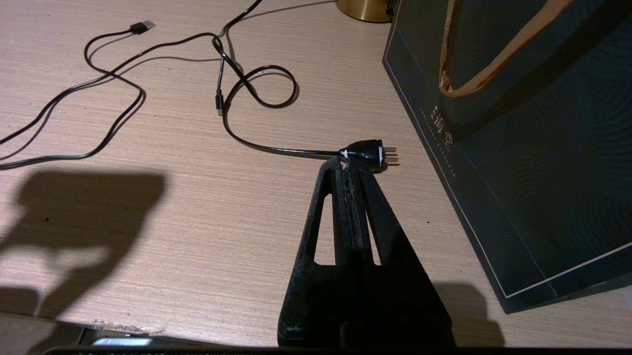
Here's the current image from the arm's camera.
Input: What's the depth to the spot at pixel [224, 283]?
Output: around 26.4 cm
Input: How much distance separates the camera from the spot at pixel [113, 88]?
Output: around 37.6 cm
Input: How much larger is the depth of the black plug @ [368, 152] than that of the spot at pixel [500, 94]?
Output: around 9.1 cm
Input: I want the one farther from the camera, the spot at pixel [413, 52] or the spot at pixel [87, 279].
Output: the spot at pixel [413, 52]
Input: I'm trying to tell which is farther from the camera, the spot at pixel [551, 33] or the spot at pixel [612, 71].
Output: the spot at pixel [551, 33]
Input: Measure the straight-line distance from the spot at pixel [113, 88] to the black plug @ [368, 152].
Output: around 30.7 cm
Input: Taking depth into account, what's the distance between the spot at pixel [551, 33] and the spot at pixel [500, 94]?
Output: around 5.3 cm
